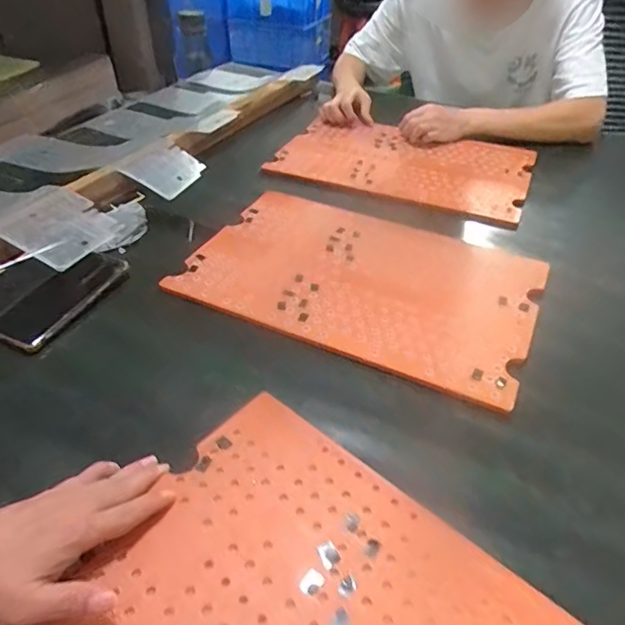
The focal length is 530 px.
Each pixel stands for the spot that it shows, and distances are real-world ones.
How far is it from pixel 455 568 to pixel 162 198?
706mm

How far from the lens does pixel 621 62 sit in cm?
192.1

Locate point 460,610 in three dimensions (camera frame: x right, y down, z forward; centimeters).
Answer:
(10.6, 21.4, 38.4)

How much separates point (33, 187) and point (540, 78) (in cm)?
101.8

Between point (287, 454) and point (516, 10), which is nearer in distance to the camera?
point (287, 454)

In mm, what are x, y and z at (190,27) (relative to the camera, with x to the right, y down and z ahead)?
(-380, -889, 1637)

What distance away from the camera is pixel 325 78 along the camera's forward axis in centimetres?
128.7

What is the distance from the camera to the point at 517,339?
591mm

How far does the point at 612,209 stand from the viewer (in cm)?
87.6

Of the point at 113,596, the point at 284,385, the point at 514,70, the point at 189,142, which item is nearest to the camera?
the point at 113,596

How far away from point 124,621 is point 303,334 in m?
0.320

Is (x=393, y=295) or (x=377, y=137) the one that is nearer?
(x=393, y=295)

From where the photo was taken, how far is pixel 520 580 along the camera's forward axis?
40.3 centimetres

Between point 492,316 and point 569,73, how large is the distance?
67.8 cm

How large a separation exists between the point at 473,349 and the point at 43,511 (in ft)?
1.409

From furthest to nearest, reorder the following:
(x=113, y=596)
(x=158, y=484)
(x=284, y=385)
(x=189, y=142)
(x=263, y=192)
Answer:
(x=189, y=142) → (x=263, y=192) → (x=284, y=385) → (x=158, y=484) → (x=113, y=596)

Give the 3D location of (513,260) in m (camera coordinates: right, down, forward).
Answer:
(0.272, -0.071, 0.717)

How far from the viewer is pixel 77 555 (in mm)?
375

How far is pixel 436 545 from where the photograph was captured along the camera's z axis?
1.380 ft

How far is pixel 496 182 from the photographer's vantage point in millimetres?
891

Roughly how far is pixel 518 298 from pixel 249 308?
33.1 cm

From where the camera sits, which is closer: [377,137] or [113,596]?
[113,596]

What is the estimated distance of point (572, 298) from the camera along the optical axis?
650 millimetres
